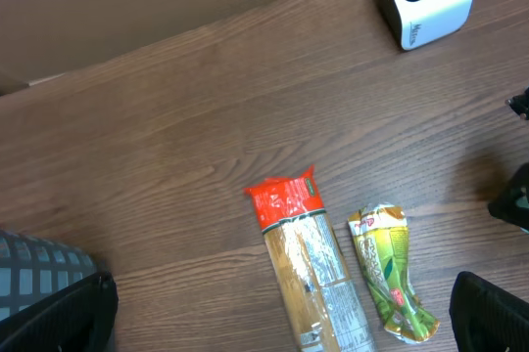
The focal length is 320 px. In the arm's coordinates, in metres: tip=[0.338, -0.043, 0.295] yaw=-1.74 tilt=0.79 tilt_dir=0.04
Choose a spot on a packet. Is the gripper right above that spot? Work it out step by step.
Packet: at (378, 224)
Where the gripper would land: (329, 282)
Gap right in the picture: about 0.054 m
Gap up in the picture: about 0.058 m
Picture right, in the arm's axes = (cos(yaw), sin(yaw)) = (cos(-1.74), sin(-1.74)) = (-0.168, -0.986)
Picture up, in the arm's axes = (-sin(yaw), cos(yaw)) = (0.986, -0.168)
Move = gap right * picture right + gap up * picture up = 0.054 * (-0.168, -0.986) + 0.058 * (0.986, -0.168) = (0.048, -0.063) m
Target = tip + move = (0.338, -0.043) + (0.048, -0.063) = (0.386, -0.106) m
Distance to move = sqrt(0.048^2 + (-0.063)^2) = 0.079 m
Lined up (within 0.02 m)? 0.079 >= 0.02, so no
